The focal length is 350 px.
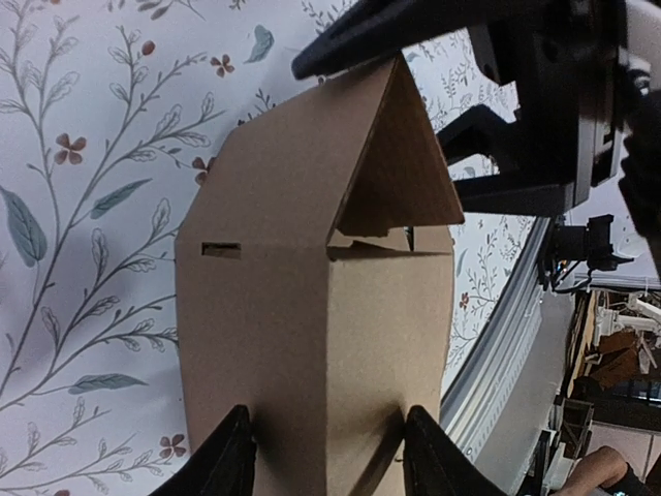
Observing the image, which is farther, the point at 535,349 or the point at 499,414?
the point at 535,349

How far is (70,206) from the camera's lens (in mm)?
113

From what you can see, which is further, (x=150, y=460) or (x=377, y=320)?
(x=150, y=460)

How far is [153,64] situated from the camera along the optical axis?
132 millimetres

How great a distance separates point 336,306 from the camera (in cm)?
6.9

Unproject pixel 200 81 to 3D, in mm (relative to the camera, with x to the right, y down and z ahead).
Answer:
(-60, -76, 148)

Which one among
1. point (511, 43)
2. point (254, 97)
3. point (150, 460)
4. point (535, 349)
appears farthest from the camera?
point (535, 349)

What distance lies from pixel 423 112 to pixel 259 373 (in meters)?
0.085

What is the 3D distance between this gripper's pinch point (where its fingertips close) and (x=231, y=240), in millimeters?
60

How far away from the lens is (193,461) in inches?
2.47

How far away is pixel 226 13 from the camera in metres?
0.153

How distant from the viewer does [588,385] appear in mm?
3514

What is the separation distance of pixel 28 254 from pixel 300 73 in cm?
12.2

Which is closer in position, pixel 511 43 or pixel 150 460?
pixel 511 43

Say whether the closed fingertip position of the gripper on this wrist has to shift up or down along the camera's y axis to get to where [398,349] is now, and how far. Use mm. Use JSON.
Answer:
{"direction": "up", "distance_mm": 25}

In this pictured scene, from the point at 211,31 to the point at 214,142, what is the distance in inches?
2.33

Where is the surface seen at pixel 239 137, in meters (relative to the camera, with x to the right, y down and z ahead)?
(-0.038, -0.044, 0.142)

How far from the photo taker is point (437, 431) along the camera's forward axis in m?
0.076

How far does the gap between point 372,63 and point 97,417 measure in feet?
0.561

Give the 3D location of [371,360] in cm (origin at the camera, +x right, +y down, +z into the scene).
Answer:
(1.0, 2.8, 7.9)

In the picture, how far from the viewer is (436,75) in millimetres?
283

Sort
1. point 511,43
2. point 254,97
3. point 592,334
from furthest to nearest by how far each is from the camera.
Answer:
point 592,334
point 254,97
point 511,43

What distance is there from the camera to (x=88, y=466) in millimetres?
110

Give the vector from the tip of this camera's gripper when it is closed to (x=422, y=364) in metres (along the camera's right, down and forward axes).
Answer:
(0.028, -0.016, 0.007)

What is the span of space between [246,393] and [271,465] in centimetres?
2.2

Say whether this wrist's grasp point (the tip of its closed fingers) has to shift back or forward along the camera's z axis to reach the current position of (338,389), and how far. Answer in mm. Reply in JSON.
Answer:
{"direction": "back", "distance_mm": 22}

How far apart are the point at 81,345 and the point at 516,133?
204 millimetres
